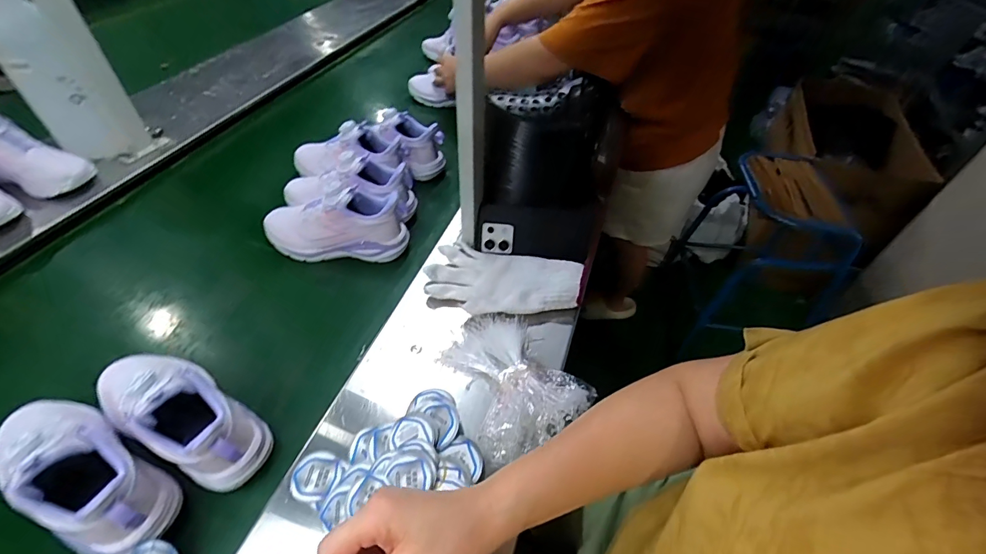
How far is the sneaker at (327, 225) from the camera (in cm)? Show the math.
Edge pixels: (263, 229), (408, 229)
Physical size parallel to the image plane ≈ 22.4 cm
Apparent size = 408 - 263 = 145 px
Focal length ≈ 430 px
Distance from the camera = focal length × physical size / apparent size = 430 × 22.4 / 145 = 66.4 cm
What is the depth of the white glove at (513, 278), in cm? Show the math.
Edge pixels: (422, 270), (579, 297)
Physical size parallel to the image plane ≈ 22.1 cm
Apparent size = √((579 - 422)² + (297 - 270)²) = 159 px
Distance from the camera = focal length × physical size / apparent size = 430 × 22.1 / 159 = 59.8 cm
